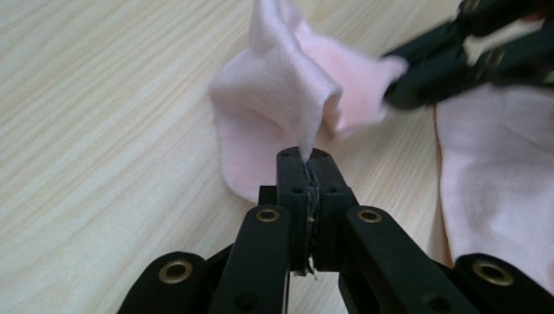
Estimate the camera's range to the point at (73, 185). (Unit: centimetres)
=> 13.2 cm
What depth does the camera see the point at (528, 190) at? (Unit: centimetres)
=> 15.8 cm
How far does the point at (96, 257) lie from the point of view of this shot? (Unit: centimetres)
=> 12.1 cm
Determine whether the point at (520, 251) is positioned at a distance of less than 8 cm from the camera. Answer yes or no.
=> No
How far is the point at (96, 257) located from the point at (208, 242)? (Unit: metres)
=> 0.048 m
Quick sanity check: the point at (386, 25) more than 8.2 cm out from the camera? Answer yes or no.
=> Yes
